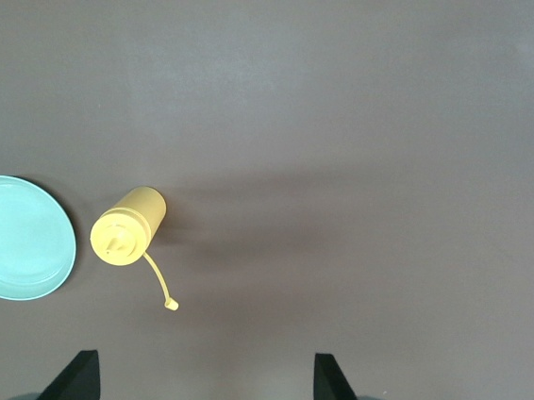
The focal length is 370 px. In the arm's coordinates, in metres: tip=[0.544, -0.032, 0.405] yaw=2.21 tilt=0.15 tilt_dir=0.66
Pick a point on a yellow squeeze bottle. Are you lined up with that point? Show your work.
Yellow squeeze bottle: pixel (122, 235)
Spot straight below the gripper: (223, 198)
Gap right in the image ≈ -0.109 m
Gap up in the image ≈ -0.009 m
Image right, in the arm's axes = (cos(yaw), sin(yaw)) = (cos(2.21), sin(2.21)) = (-0.597, 0.803)
Image up, in the arm's axes = (-sin(yaw), cos(yaw)) = (-0.803, -0.597)
Move = gap right × image right + gap up × image up = -0.109 × (-0.597, 0.803) + (-0.009) × (-0.803, -0.597) = (0.072, -0.082) m
Target = tip + move = (0.544, -0.032) + (0.072, -0.082) = (0.616, -0.114) m
Length of the move = √(0.072² + (-0.082)²) = 0.109 m
Lined up (within 0.02 m)? 0.109 ≥ 0.02, so no
